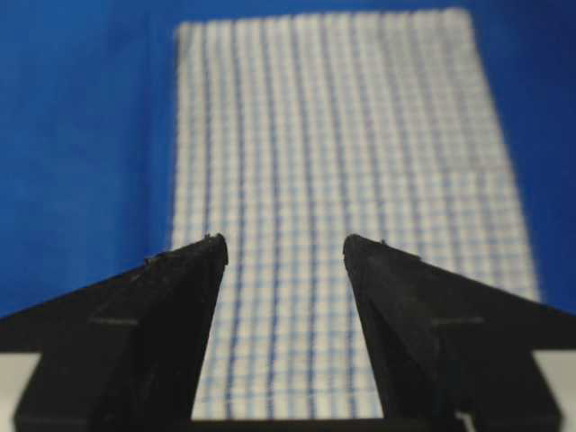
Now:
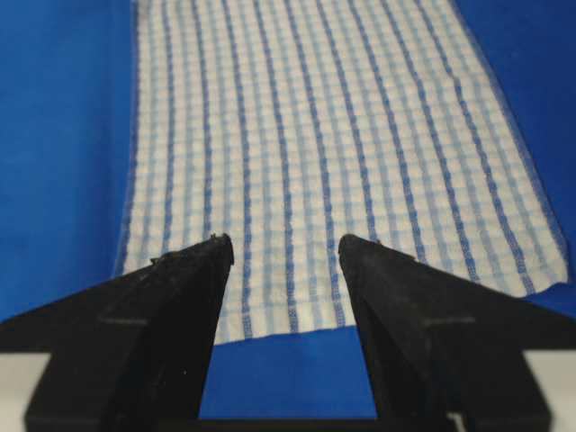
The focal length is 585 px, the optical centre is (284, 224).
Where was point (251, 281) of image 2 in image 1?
[276, 365]
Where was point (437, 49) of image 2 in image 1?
[467, 132]
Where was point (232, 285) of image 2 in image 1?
[259, 367]
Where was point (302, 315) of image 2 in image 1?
[320, 404]
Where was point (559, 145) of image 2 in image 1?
[568, 255]
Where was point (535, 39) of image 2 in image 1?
[560, 133]
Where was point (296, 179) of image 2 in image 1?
[323, 262]
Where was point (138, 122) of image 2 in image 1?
[175, 181]
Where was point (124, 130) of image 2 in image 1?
[162, 187]
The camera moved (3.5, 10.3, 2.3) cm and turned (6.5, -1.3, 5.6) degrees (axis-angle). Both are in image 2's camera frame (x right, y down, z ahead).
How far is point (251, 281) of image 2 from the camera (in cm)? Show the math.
In image 1: (276, 365)
Lens distortion: small
With the camera's turn undone = (276, 365) rotated by (-6.5, 1.3, -5.6) degrees = (307, 437)
Shift in y = 437 - 281 = 156 px
Pixels from centre = 437 - 224 = 213 px
Depth = (focal length · move down - pixels from centre · move ahead) / shift = (585 · 10.3 - 213 · 2.3) / 156 = (6025.5 - 489.9) / 156 = 5535.6 / 156 = 35.5 cm
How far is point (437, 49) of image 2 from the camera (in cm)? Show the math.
In image 1: (467, 132)
Lens distortion: small
With the camera's turn undone = (467, 132) rotated by (-6.5, 1.3, -5.6) degrees = (473, 181)
Shift in y = 181 - 49 = 132 px
Pixels from centre = 181 - 224 = -43 px
Depth = (focal length · move down - pixels from centre · move ahead) / shift = (585 · 10.3 - (-43) · 2.3) / 132 = (6025.5 - (-98.9)) / 132 = 6124.4 / 132 = 46.4 cm
